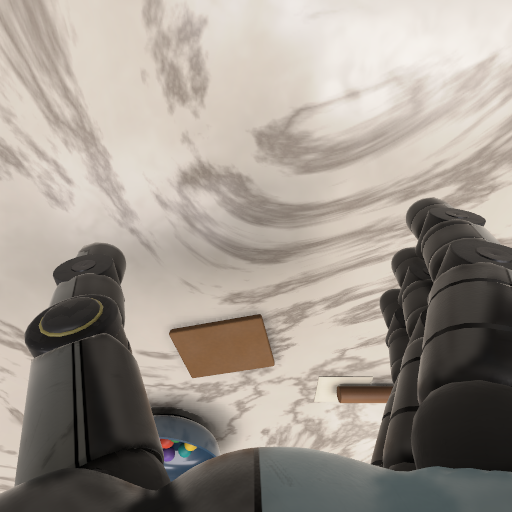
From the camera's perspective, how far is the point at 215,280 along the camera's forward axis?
299mm

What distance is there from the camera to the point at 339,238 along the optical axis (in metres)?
0.273

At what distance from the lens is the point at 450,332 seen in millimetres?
57

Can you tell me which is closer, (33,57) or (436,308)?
(436,308)

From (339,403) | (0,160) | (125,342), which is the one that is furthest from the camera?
(339,403)

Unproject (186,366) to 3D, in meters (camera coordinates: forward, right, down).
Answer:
(0.356, -0.095, 0.150)

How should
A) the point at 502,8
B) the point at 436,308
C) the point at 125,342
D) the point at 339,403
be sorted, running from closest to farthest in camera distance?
1. the point at 436,308
2. the point at 125,342
3. the point at 502,8
4. the point at 339,403

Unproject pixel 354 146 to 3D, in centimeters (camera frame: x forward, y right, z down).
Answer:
(23.0, 8.7, -9.6)

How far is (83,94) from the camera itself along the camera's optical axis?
0.210 metres

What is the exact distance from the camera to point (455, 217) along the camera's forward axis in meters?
0.113

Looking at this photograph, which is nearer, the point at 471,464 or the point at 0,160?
the point at 471,464

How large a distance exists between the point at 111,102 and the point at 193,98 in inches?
2.65

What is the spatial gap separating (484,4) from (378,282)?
23.9cm

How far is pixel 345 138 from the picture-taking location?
0.227 m

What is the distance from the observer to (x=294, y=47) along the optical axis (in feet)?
0.643

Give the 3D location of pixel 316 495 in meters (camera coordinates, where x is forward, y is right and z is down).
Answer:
(0.026, 0.006, 0.024)

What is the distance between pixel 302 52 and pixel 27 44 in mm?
206

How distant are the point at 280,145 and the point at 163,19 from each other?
12.2 cm

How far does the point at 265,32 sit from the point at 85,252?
0.197m

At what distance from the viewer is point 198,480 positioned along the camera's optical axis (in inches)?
1.21

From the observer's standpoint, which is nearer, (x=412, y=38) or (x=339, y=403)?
(x=412, y=38)

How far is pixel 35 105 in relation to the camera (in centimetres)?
21.4

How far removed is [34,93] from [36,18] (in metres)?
0.050
